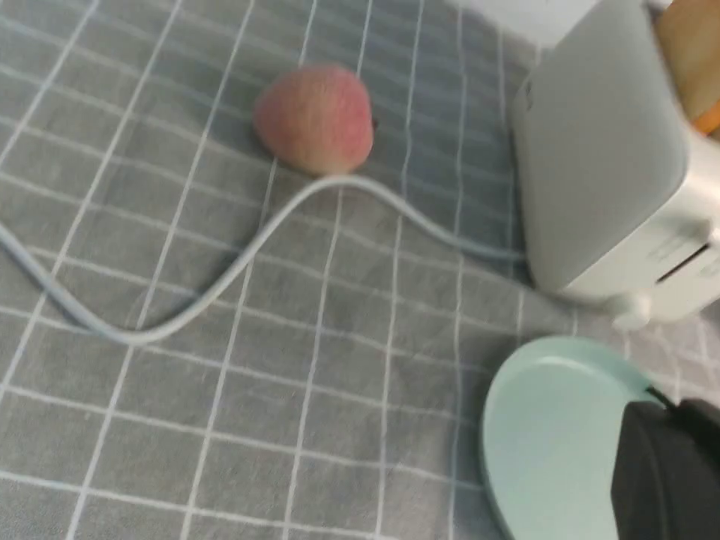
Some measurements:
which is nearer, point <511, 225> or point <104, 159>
Point <104, 159>.

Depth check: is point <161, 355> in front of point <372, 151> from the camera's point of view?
Yep.

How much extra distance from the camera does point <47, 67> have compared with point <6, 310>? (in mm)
83mm.

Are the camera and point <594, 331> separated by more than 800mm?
Nope.

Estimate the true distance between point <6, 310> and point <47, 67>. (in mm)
162mm.

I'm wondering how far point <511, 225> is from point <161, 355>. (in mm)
293mm.

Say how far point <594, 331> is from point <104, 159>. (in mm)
360mm.

